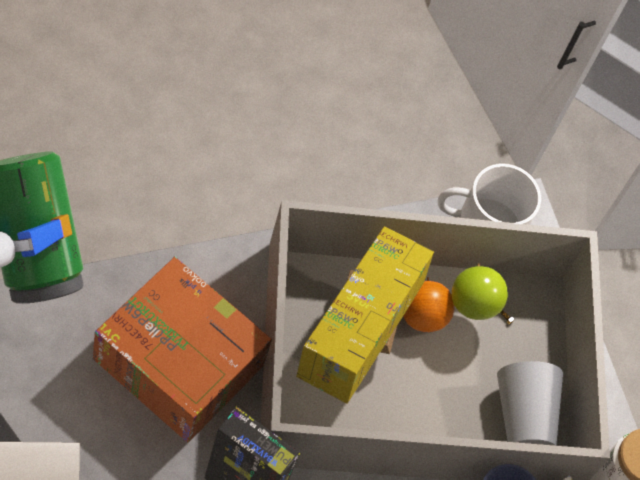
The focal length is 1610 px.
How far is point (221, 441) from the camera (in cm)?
179.2
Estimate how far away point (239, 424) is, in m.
1.777
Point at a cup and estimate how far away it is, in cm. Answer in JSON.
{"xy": [531, 401], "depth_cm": 194.5}
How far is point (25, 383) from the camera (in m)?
1.939
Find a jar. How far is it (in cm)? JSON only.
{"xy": [31, 208], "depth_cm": 167.4}
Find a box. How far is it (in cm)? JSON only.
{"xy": [249, 452], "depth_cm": 176.5}
